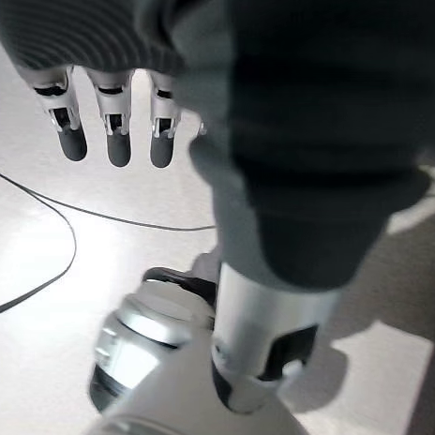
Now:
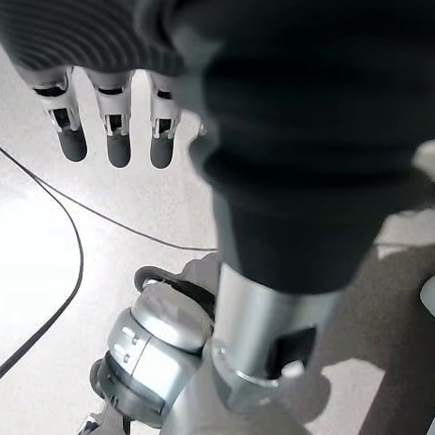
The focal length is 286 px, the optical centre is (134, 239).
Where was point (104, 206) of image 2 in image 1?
[101, 213]
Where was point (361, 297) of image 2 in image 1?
[391, 273]
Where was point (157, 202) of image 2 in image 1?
[154, 201]
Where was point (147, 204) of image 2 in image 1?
[144, 205]
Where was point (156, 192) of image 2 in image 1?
[151, 191]
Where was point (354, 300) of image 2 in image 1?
[384, 277]
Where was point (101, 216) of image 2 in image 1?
[99, 223]
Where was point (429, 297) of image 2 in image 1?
out of view
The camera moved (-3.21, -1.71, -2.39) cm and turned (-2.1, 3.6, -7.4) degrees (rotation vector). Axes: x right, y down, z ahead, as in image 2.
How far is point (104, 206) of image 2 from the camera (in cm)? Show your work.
Same point in image 1: (101, 213)
Lens distortion: small
Without the rotation = (101, 213) rotated by (2.1, -3.6, 7.4) degrees = (87, 197)
Parallax in x = 87 - 104 = -17 px
Pixels from centre = 87 - 134 = -47 px
Depth = (focal length * move right - pixels from centre * move ahead) / parallax = (286 * (-3.21) - (-47) * (-2.39)) / (-17) = (-918.06 - 112.33) / (-17) = -1030.39 / (-17) = 60.6 cm
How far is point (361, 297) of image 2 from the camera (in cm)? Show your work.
Same point in image 1: (391, 273)
Lens distortion: too large to triangulate
Depth by eye ~ 56.6 cm
